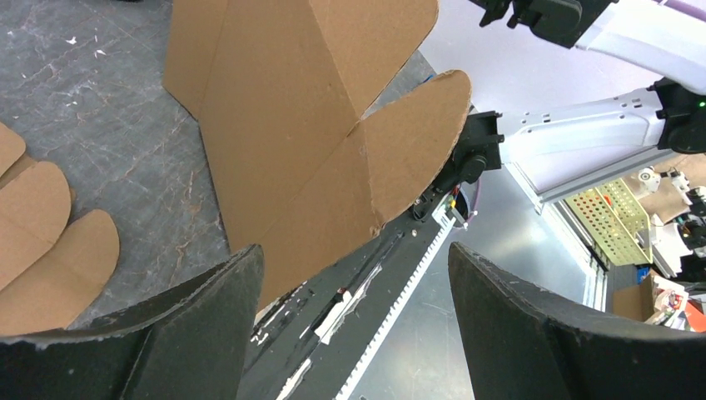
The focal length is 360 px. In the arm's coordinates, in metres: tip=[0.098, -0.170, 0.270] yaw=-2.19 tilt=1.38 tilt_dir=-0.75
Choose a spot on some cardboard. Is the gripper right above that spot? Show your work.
Cardboard: pixel (57, 287)
Where the gripper would land: (203, 323)
Error right in the picture: about -0.119 m
Error up in the picture: about 0.018 m
Picture right, in the arm's axes = (cos(yaw), sin(yaw)) = (cos(-2.19), sin(-2.19)) = (-0.580, -0.814)
Picture up, in the arm's axes = (-sin(yaw), cos(yaw)) = (0.814, -0.580)
Move = error right * picture right + error up * picture up = -0.119 * (-0.580, -0.814) + 0.018 * (0.814, -0.580) = (0.084, 0.086) m
Target = tip + move = (0.098, -0.170) + (0.084, 0.086) = (0.182, -0.084) m
Length of the move = sqrt(0.084^2 + 0.086^2) = 0.120 m
Lined up (within 0.02 m)? 0.120 >= 0.02, so no
